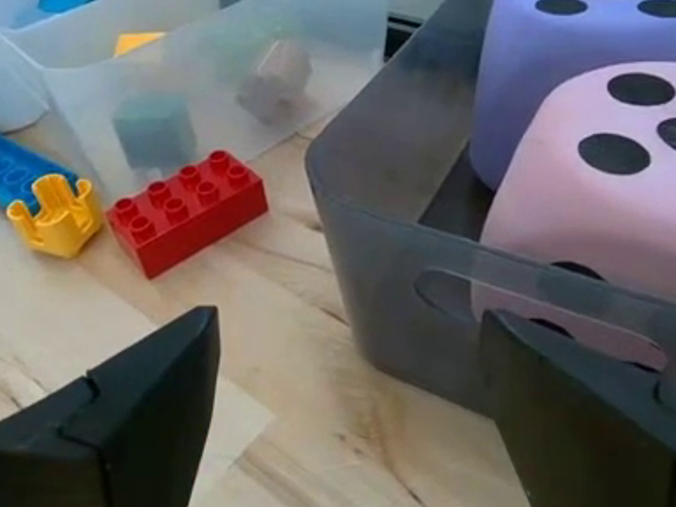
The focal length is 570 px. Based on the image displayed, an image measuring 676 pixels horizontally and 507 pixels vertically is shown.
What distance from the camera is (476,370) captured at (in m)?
0.174

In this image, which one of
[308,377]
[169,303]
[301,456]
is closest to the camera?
[301,456]

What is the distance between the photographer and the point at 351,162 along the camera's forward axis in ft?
0.594

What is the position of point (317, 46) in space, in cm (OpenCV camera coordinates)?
(-1.0, -10.4, 28.4)

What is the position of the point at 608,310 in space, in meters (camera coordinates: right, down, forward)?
(0.058, 0.012, 0.129)

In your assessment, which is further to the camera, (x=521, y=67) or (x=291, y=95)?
(x=291, y=95)

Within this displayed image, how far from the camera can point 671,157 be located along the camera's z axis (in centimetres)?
14.4

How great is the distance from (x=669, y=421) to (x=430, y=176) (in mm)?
193

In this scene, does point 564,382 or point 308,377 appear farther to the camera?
point 308,377

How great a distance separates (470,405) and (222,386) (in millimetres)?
85

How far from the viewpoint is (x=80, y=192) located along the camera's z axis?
0.841ft

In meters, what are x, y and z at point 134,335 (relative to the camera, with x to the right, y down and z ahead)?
(-0.080, 0.032, 0.221)

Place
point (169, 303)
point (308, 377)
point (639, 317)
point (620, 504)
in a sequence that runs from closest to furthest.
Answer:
point (620, 504) → point (639, 317) → point (308, 377) → point (169, 303)

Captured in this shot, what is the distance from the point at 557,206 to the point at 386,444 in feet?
0.301

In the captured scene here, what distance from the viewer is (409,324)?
0.568 feet

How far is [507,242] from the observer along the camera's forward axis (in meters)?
0.154

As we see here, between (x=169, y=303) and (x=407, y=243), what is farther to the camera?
(x=169, y=303)

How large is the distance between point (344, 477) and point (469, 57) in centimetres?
17.9

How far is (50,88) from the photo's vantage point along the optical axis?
0.217 m

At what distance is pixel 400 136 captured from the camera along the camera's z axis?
212 millimetres

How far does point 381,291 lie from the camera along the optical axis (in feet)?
0.541

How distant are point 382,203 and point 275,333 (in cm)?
6.4

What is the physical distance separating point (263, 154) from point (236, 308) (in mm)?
104
